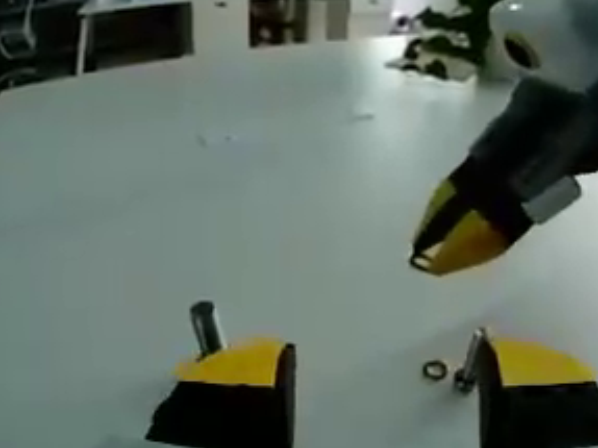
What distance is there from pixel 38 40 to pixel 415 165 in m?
5.001

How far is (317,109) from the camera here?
76.7cm

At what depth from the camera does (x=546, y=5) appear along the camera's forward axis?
0.574ft

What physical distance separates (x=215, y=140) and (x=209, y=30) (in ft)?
8.161

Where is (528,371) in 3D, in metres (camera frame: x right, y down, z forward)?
(0.049, 0.035, 0.086)

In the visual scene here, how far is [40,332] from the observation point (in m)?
0.342

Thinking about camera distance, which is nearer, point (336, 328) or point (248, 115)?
point (336, 328)

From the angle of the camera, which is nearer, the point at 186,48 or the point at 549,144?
the point at 549,144

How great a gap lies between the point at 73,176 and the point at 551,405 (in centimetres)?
63.2

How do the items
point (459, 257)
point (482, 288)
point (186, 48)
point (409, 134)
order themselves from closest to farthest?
point (459, 257) < point (482, 288) < point (409, 134) < point (186, 48)

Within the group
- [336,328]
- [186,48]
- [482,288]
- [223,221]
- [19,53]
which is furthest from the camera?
[19,53]

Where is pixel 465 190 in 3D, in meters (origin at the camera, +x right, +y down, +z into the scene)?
(0.101, -0.019, 0.256)

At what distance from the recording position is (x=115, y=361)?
325mm

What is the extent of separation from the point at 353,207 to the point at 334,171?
0.088 m

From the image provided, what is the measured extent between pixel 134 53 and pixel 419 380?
4.560 m

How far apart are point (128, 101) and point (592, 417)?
2.974 ft

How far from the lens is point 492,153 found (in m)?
0.252

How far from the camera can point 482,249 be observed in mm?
232

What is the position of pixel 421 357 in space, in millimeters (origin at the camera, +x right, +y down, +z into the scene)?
(91, 106, 325)

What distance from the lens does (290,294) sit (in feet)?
1.286

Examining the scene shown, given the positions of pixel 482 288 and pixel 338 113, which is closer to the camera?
pixel 482 288

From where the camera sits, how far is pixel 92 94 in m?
0.870

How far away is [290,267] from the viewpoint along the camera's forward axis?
1.386ft
